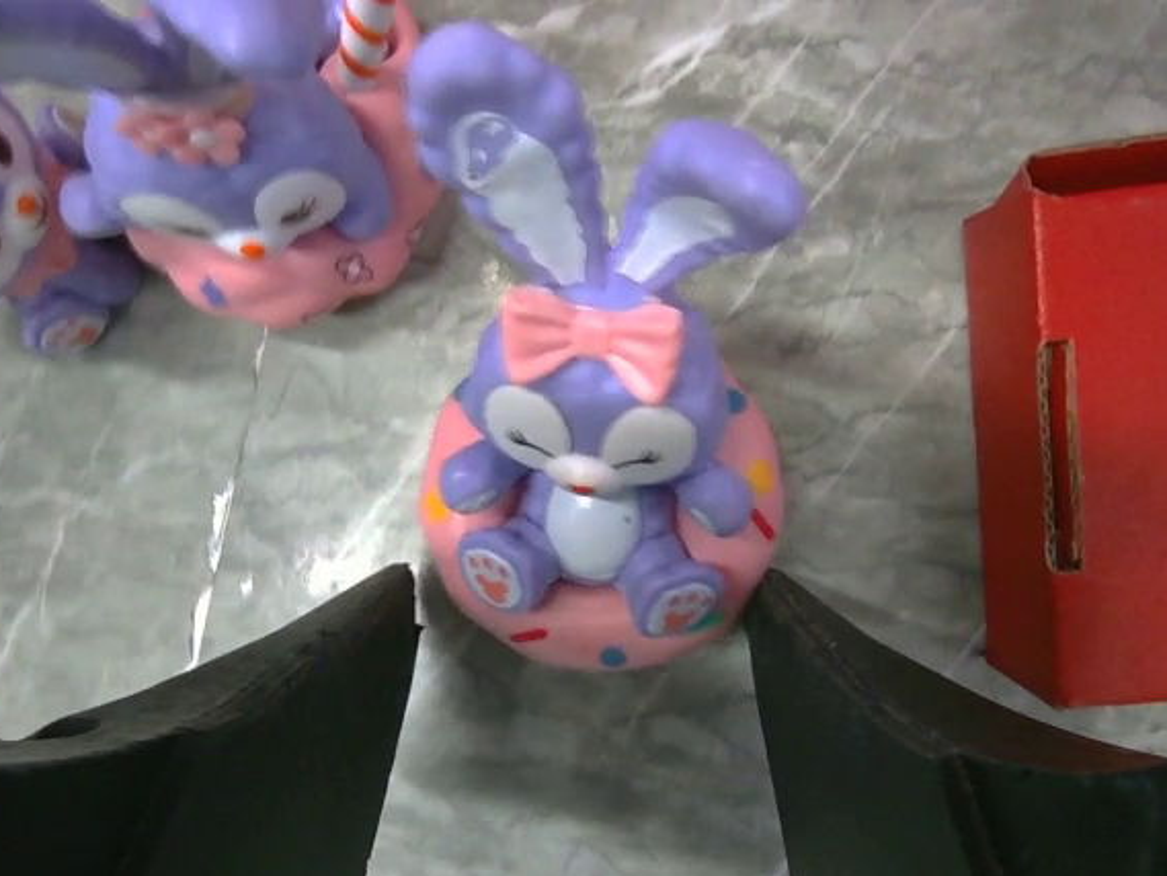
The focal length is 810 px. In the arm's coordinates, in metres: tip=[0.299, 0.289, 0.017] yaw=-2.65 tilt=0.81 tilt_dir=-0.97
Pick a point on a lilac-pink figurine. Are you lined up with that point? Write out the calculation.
Lilac-pink figurine: at (604, 507)
Spot straight below the gripper: (579, 588)
Gap right in the image ≈ 0.009 m
Gap up in the image ≈ 0.018 m
Image right, in the arm's axes = (cos(yaw), sin(yaw)) = (cos(-2.65), sin(-2.65)) = (-0.882, -0.472)
Image up, in the arm's axes = (-sin(yaw), cos(yaw)) = (0.472, -0.882)
Move = gap right × image right + gap up × image up = 0.009 × (-0.882, -0.472) + 0.018 × (0.472, -0.882) = (0.001, -0.020) m
Goal = tip + move = (0.299, 0.289) + (0.001, -0.020) = (0.300, 0.269) m
Distance to move = √(0.001² + (-0.020)²) = 0.02002 m
Lined up (within 0.02 m)? 0.02002 ≥ 0.02, so no
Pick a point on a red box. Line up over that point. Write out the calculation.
Red box: at (1110, 255)
Spot straight below the gripper: (579, 588)
Gap right in the image ≈ 0.081 m
Gap up in the image ≈ 0.054 m
Image right, in the arm's axes = (cos(yaw), sin(yaw)) = (cos(-2.65), sin(-2.65)) = (-0.882, -0.472)
Image up, in the arm's axes = (-sin(yaw), cos(yaw)) = (0.472, -0.882)
Move = gap right × image right + gap up × image up = 0.081 × (-0.882, -0.472) + 0.054 × (0.472, -0.882) = (-0.046, -0.086) m
Goal = tip + move = (0.299, 0.289) + (-0.046, -0.086) = (0.253, 0.203) m
Distance to move = √((-0.046)² + (-0.086)²) = 0.098 m
Lined up to begin with (within 0.02 m)? 0.098 ≥ 0.02, so no
